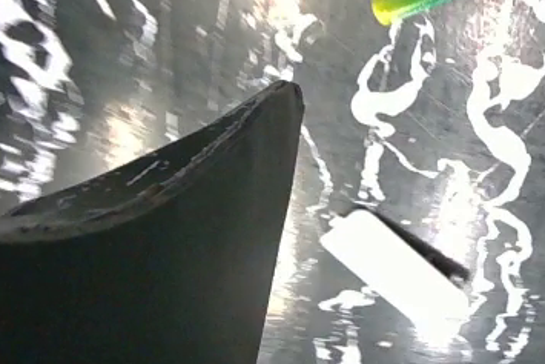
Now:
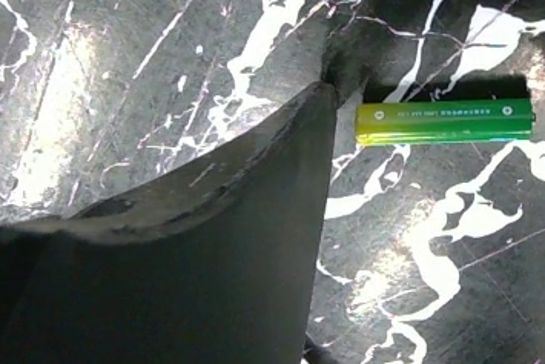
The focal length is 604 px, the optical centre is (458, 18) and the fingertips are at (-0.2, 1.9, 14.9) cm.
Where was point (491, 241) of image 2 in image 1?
[534, 99]
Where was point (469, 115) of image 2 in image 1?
out of view
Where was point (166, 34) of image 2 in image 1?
out of view
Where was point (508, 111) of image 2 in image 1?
out of view
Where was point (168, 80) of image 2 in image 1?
[242, 21]
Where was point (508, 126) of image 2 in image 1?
out of view
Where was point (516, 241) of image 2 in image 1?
out of view
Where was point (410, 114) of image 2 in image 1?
out of view
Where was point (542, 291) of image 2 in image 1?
out of view
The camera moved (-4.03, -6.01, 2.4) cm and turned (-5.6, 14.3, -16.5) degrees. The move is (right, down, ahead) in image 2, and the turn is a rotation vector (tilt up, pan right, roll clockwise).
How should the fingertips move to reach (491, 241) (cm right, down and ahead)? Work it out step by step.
In image 1: (534, 99)
Lens distortion: small
With the camera's turn undone = (534, 99) rotated by (5.6, -14.3, 16.5) degrees = (367, 37)
Disparity in y = 37 − 241 = -204 px
Pixels from centre = 37 − 18 = 19 px
Depth = (focal length × move down − pixels from centre × move ahead) / disparity = (604 × (-6.01) − 19 × 2.4) / (-204) = (-3630.04 − 45.6) / (-204) = -3675.64 / (-204) = 18.0 cm
Right of the camera = (x − centre x) × depth / focal length = (491 − 458) × 18.0 / 604 = 1.0 cm
Down from the camera = (y − centre y) × depth / focal length = (241 − 18) × 18.0 / 604 = 6.6 cm
Offset = (right, down, depth) − fingertips = (1.0, 6.6, 18.0) − (-0.2, 1.9, 14.9) = (1.2, 4.7, 3.1) cm
Would the fingertips close on that exact spot? no
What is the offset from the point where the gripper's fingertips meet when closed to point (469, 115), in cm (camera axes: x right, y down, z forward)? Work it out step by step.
In image 1: out of view, so can't triangulate
Depth by eye ≈ 14.7 cm
Right of the camera = (x − centre x) × depth / focal length = (469 − 458) × 14.7 / 604 = 0.3 cm
Down from the camera = (y − centre y) × depth / focal length = (115 − 18) × 14.7 / 604 = 2.4 cm
Offset = (right, down, depth) − fingertips = (0.3, 2.4, 14.7) − (-0.2, 1.9, 14.9) = (0.5, 0.5, -0.2) cm
Would the fingertips close on that exact spot? yes
